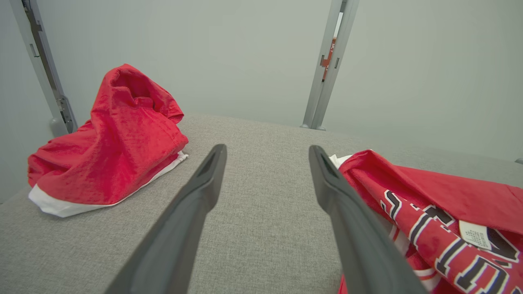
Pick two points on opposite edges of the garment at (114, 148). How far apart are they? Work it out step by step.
Real size ≈ 19.8 cm
Endpoints: (54, 214), (167, 92)
Size in pixels = √((167 - 54)² + (214 - 92)²) = 166 px
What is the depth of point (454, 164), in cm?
40.2
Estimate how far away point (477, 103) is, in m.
0.692
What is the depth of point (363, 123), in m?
0.763
